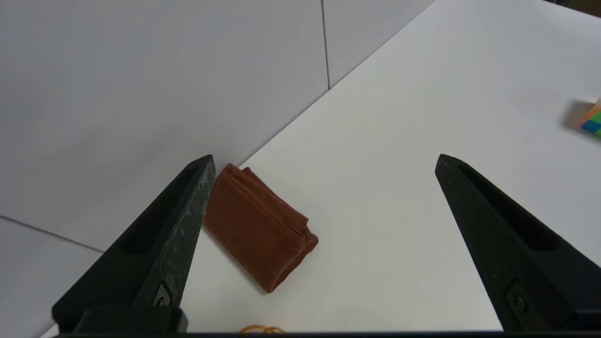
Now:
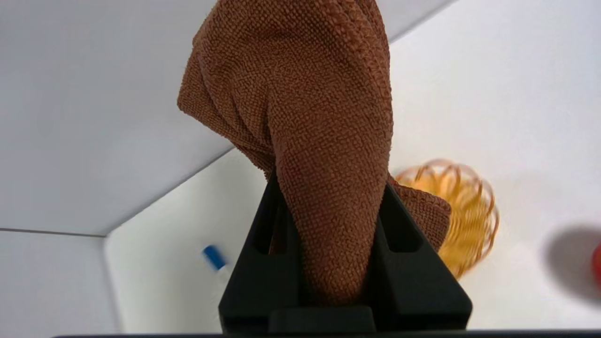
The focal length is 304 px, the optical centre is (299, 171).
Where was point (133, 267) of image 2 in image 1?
out of view
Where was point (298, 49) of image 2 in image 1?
moved
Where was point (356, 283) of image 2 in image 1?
moved
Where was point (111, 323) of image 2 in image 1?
out of view
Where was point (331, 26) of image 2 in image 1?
moved
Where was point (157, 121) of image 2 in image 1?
out of view
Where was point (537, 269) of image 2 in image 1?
out of view
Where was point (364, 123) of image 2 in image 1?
moved
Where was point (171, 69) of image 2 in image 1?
out of view
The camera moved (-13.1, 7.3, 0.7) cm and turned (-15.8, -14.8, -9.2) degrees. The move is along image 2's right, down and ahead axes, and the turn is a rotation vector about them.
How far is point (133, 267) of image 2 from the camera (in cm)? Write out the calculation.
Same point in image 1: out of view, so can't triangulate
Depth ~ 48.7 cm
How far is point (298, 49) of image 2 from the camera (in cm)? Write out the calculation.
Same point in image 1: it moved, so can't triangulate
Depth ~ 8.4 cm
